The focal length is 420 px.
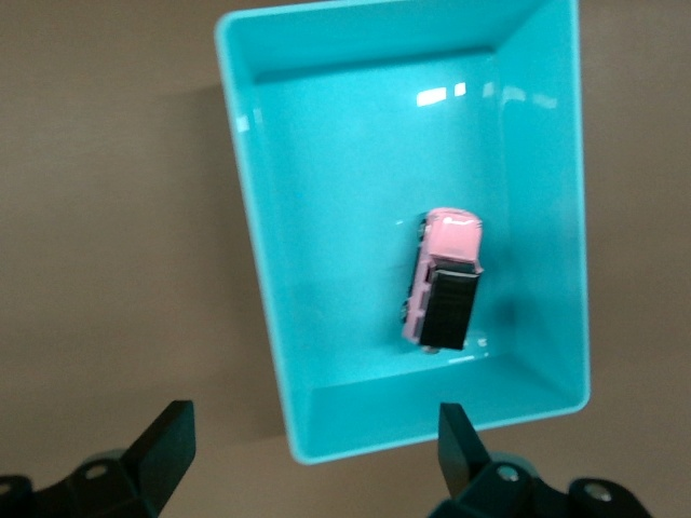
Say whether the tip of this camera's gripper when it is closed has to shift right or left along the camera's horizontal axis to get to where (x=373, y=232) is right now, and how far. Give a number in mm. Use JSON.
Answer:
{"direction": "right", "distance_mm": 32}

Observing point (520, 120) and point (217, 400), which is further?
point (217, 400)

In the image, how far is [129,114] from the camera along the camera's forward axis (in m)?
0.31

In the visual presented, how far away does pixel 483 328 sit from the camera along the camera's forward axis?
377 mm

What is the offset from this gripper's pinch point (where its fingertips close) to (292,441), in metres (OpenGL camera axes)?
(-0.027, -0.061, -0.113)

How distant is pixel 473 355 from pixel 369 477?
0.490 ft

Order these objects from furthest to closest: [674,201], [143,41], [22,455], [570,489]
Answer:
[674,201] → [22,455] → [143,41] → [570,489]

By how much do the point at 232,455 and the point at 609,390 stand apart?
1.187 ft

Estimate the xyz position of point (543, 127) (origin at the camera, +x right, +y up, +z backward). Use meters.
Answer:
(0.140, 0.096, -0.298)

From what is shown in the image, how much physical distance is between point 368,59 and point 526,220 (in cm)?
17.9

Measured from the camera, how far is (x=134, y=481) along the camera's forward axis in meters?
0.11

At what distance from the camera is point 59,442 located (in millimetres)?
352

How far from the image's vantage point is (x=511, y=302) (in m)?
0.37

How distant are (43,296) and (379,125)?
0.30m

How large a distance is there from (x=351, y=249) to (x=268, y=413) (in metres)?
0.16

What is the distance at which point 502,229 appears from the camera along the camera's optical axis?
14.31 inches

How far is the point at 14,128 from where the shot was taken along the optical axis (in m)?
0.30

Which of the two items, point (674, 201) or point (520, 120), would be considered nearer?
point (520, 120)

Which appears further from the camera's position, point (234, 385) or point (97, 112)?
point (234, 385)

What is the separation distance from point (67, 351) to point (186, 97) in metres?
0.23

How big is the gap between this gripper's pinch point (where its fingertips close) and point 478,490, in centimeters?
7.7

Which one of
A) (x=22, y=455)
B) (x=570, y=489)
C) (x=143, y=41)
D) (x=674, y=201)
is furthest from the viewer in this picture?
(x=674, y=201)

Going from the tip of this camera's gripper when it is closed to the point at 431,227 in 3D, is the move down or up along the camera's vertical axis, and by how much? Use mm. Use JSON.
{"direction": "up", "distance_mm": 87}

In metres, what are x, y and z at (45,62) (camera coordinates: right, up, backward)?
(-0.219, 0.144, -0.300)

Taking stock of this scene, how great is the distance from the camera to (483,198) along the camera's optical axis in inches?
14.09

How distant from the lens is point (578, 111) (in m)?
0.27

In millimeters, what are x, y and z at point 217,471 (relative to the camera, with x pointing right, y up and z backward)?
(-117, -189, -372)
